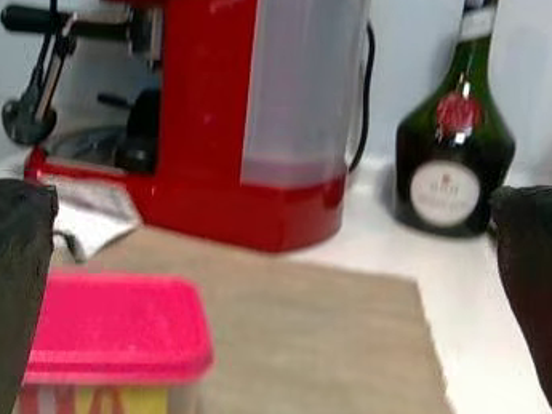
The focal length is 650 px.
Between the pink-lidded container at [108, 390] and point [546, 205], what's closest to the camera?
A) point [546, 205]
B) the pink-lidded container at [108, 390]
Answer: A
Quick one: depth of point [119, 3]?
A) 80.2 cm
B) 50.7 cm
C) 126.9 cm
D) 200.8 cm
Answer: B
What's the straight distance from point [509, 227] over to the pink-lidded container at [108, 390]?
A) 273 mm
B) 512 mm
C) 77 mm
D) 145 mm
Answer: D
